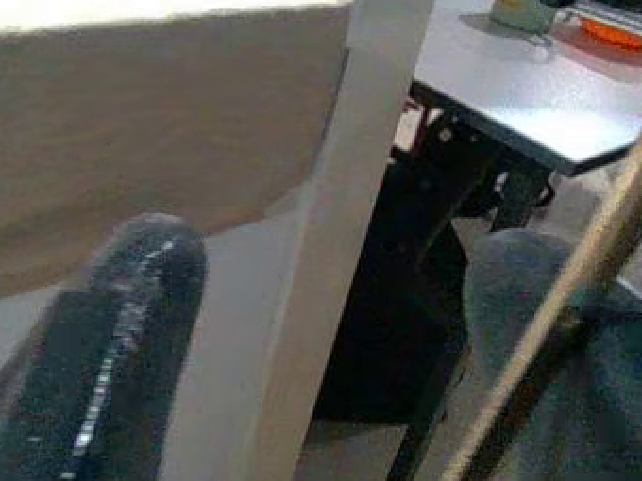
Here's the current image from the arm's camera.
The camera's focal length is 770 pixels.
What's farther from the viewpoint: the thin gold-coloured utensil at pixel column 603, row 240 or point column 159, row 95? point column 159, row 95
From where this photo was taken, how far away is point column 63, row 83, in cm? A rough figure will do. 41 centimeters
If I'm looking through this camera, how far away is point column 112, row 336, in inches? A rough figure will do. 3 inches
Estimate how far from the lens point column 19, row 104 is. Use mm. 397 millimeters
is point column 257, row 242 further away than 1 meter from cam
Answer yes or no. no
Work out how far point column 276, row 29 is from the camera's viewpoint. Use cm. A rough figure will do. 50 centimeters
